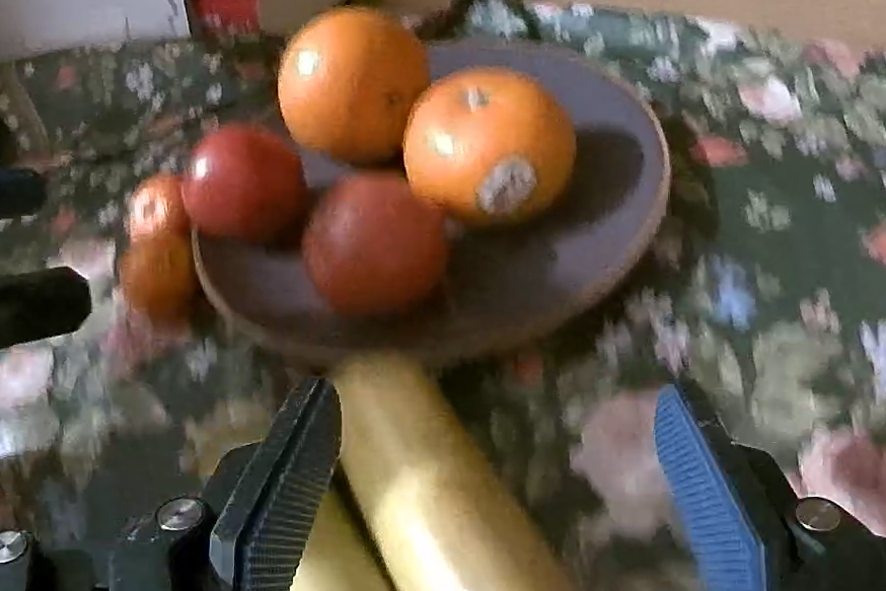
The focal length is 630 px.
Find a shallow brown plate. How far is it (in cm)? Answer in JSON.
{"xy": [514, 283], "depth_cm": 21.6}
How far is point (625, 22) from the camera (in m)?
0.356
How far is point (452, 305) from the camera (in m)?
0.212
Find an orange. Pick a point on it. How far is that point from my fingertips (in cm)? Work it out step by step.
Where the fingertips would meet: pixel (499, 413), depth ≈ 12.9 cm
Orange: pixel (351, 81), depth ≈ 23.7 cm
Ahead = object depth - fingertip depth = 23.7 - 12.9 = 10.8 cm
Right of the fingertips ≈ -5.7 cm
Down from the fingertips ≈ -9.9 cm
Total distance = √(ahead² + right² + down²) = √(10.8² + (-5.7)² + (-9.9)²) = 15.7 cm
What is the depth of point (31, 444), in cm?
18.2
